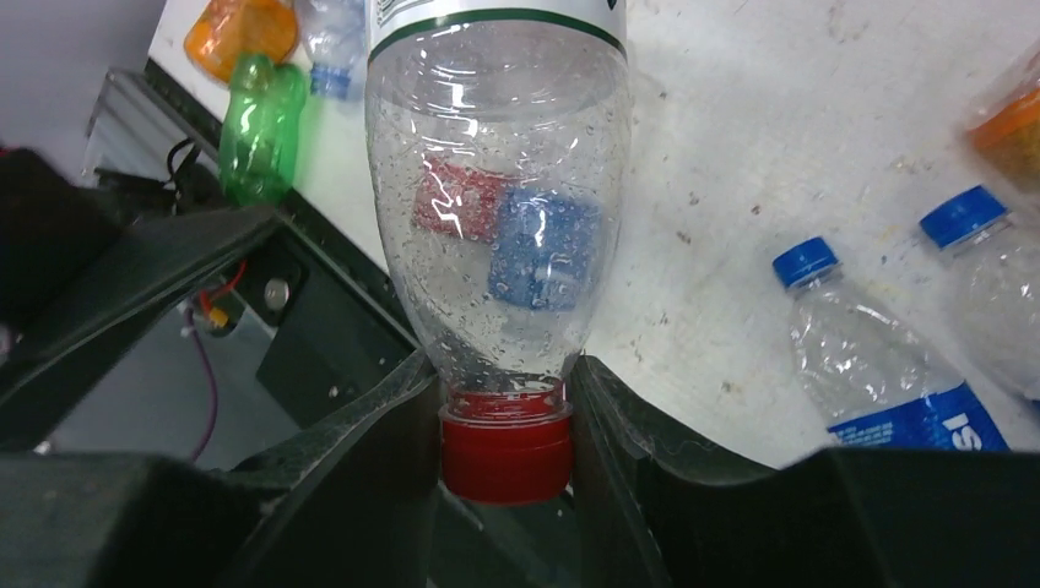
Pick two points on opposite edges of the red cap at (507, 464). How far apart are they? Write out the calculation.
Actual span ~ 1.6 cm
Opposite edges: (507, 425), (507, 505)
Apparent span = 505 - 425 = 80 px
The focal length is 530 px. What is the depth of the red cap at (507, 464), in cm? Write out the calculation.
Depth = focal length * actual span / apparent span = 530 * 1.6 / 80 = 10.6 cm
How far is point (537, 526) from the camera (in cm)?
38.1
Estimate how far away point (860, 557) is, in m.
0.029
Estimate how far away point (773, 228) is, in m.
0.312
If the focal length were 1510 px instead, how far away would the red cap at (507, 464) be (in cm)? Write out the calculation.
Depth = focal length * actual span / apparent span = 1510 * 1.6 / 80 = 30.2 cm
